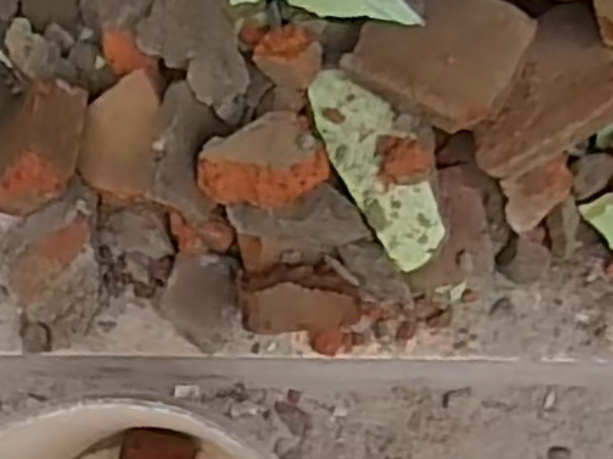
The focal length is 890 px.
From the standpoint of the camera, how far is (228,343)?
2.695 feet

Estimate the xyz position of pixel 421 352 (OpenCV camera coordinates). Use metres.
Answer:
(0.108, 0.118, 0.847)

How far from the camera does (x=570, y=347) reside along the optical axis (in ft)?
2.840

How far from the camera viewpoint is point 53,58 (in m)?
0.819

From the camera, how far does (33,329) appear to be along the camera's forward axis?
2.642 feet

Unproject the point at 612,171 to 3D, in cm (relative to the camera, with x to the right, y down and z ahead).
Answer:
(28.1, -5.2, 84.2)

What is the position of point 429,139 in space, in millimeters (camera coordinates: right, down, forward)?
(106, -77, 790)

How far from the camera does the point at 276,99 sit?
78.4 cm

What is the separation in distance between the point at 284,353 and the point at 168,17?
1.052 feet

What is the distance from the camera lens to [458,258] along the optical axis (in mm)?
812

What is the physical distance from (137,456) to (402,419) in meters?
0.292

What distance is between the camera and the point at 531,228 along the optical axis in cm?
85.5

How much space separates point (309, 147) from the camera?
0.714 metres

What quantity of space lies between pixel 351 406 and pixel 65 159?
1.377 ft

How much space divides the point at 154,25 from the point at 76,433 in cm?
43.6

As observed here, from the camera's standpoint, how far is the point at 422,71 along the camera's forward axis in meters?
0.714
